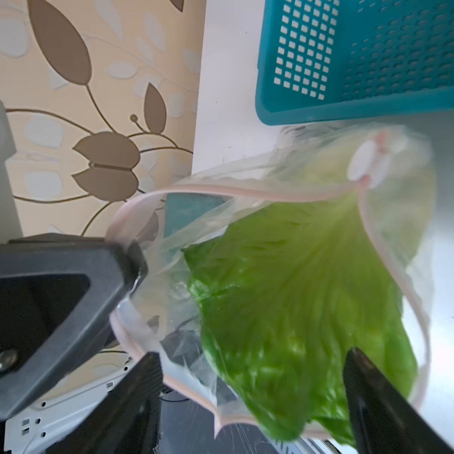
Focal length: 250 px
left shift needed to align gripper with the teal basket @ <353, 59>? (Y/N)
N
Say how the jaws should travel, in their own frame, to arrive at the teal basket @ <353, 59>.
right: 0.128 meters; up: 0.116 meters; forward: 0.303 meters
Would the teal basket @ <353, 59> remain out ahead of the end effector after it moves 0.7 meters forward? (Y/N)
N
